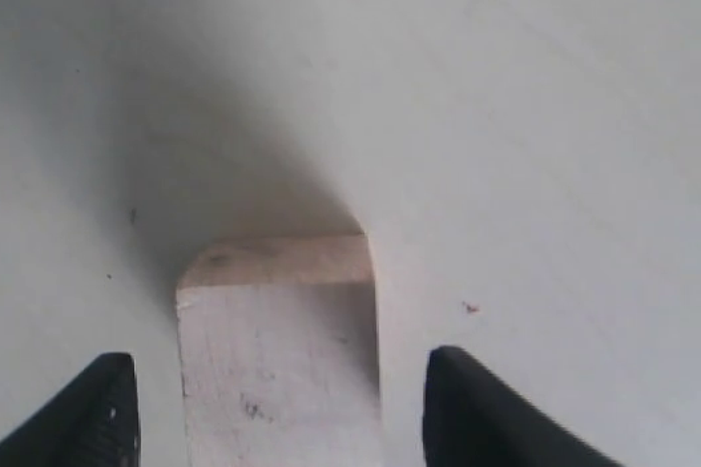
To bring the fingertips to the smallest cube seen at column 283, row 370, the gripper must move 0.0in right, 0.1in up and 0.3in forward.
